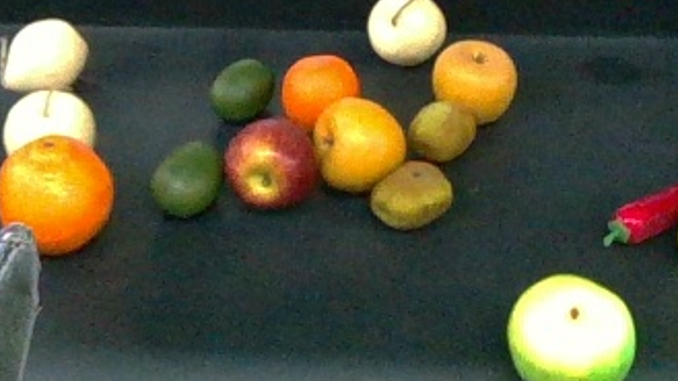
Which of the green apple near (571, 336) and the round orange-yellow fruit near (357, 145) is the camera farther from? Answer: the round orange-yellow fruit
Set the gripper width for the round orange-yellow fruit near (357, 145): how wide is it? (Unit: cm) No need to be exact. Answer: 8 centimetres
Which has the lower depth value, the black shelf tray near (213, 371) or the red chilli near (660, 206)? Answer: the black shelf tray
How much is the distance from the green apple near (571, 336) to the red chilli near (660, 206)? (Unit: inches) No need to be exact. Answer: 8 inches
